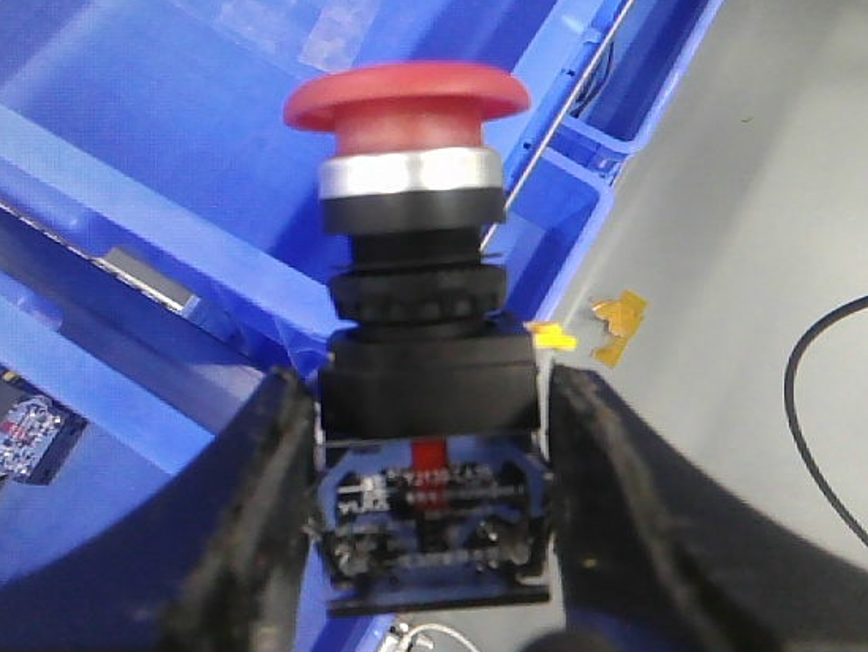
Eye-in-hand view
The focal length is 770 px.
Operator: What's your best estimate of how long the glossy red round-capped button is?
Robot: 3.8 cm
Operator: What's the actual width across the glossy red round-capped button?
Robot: 1.2 cm
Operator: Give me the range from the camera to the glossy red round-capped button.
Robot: 11.4 cm
